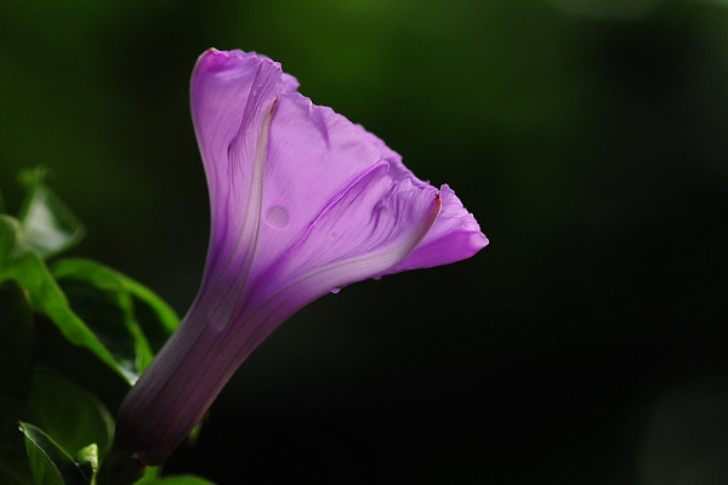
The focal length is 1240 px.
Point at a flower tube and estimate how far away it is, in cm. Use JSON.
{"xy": [280, 232], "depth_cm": 17.1}
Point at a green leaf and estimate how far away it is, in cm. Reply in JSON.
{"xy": [106, 311], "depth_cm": 19.3}
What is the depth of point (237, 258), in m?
0.173
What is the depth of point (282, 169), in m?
0.169
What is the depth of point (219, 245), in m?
0.176
